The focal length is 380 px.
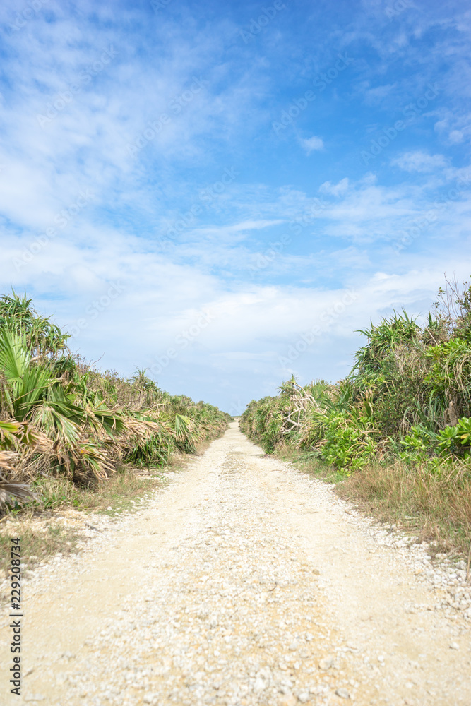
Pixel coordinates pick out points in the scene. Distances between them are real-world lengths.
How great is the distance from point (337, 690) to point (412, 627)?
986mm

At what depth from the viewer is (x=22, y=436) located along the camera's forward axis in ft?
19.3

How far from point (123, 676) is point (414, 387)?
24.9 feet

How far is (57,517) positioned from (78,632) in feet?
10.0

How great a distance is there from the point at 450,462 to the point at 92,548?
543cm

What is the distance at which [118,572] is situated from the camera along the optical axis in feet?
13.8

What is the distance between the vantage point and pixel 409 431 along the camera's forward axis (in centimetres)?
816

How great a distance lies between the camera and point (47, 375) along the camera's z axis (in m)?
6.96

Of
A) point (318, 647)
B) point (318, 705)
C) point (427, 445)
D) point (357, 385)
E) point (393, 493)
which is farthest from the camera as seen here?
point (357, 385)

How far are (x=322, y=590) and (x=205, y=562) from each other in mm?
1373

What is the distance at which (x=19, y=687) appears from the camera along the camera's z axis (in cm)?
242

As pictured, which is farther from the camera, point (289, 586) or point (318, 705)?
point (289, 586)

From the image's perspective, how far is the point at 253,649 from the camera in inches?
108

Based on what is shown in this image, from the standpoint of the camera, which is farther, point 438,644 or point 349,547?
point 349,547

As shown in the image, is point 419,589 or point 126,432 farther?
point 126,432

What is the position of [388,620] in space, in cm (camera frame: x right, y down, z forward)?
(125, 218, 307)

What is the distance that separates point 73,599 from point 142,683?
152 centimetres

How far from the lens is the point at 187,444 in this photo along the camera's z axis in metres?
16.0

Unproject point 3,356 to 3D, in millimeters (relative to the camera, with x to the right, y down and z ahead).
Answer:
(-4139, 57, 6711)

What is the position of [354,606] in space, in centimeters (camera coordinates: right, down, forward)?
(105, 223, 332)

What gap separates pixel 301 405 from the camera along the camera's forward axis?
53.4ft

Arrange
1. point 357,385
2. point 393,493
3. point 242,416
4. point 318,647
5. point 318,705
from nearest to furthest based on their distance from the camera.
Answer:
point 318,705 < point 318,647 < point 393,493 < point 357,385 < point 242,416

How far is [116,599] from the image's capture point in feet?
11.6
